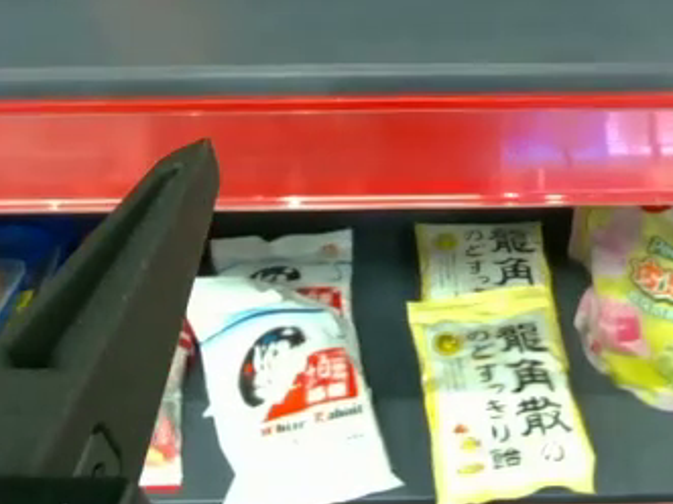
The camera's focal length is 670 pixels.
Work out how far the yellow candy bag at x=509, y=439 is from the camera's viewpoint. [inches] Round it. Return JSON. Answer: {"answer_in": 20}
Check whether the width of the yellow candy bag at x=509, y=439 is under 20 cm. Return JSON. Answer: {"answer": true}
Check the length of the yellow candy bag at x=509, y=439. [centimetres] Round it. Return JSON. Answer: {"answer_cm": 17}
